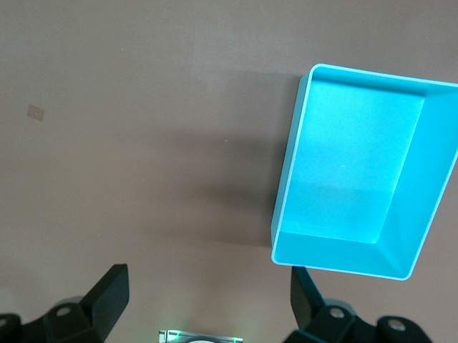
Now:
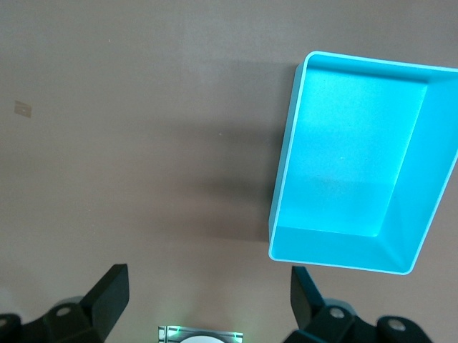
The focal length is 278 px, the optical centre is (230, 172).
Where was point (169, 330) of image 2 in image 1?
[169, 334]
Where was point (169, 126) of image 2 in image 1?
[177, 132]
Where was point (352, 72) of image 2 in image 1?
[353, 84]
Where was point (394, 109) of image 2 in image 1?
[393, 120]
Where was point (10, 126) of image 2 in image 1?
[21, 129]
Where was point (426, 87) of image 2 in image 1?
[423, 100]
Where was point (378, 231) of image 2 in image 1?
[377, 237]
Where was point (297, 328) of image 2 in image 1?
on the gripper
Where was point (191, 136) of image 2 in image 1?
[197, 143]
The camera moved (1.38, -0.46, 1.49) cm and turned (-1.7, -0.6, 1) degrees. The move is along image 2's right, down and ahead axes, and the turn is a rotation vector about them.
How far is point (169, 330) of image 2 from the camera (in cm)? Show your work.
In image 1: (169, 334)
Lens distortion: small
Corrected for the turn = (169, 334) rotated by (1.7, 0.6, -1) degrees = (176, 324)
Disparity in x = 176 - 169 = 7 px, too small to triangulate
Depth by eye ≈ 64.4 cm
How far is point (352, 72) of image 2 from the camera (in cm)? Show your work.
In image 1: (353, 84)
Lens distortion: small
Corrected for the turn = (353, 84) rotated by (1.7, 0.6, -1) degrees = (356, 72)
Disparity in x = 356 - 352 = 4 px, too small to triangulate
Depth by eye ≈ 44.6 cm
